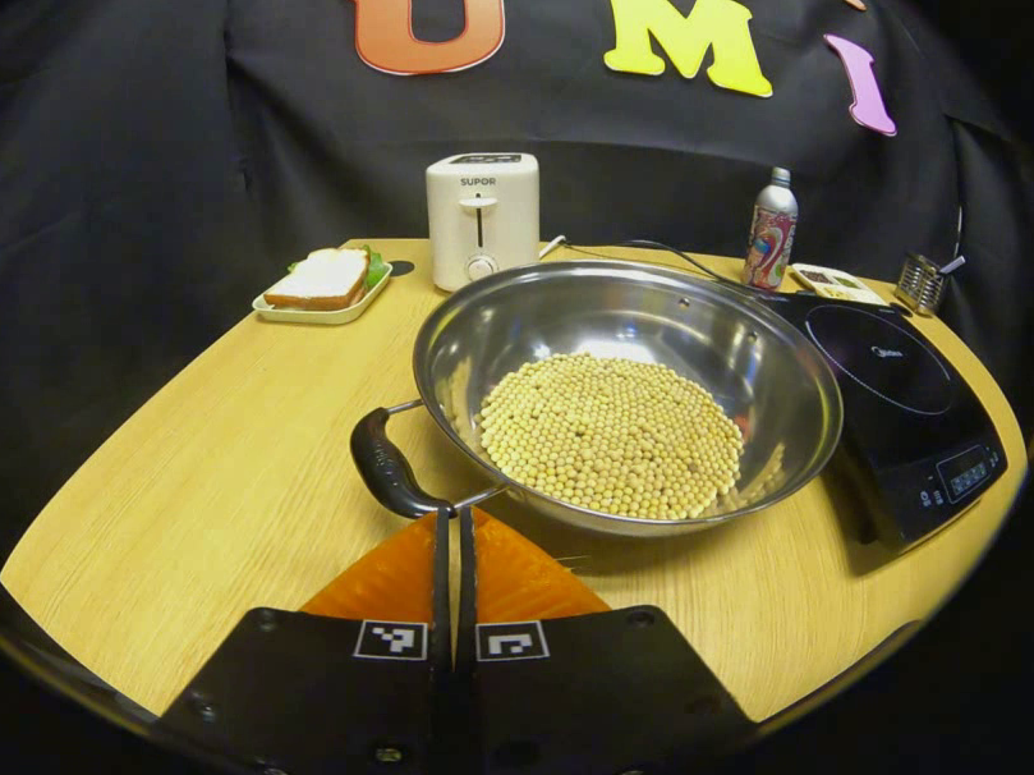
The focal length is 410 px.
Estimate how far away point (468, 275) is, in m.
0.42
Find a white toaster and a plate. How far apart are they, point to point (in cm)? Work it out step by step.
White toaster: pixel (483, 183), depth ≈ 36.8 cm
Plate: pixel (324, 317), depth ≈ 39.6 cm
Offset across the image ≈ 21.7 cm
Depth offset = 39.6 − 36.8 = 2.8 cm
Straight-line distance = √(offset across the image² + depth offset²) = √(21.7² + 2.8²) = 21.9 cm
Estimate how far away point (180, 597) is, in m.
0.14
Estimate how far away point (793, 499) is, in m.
0.18
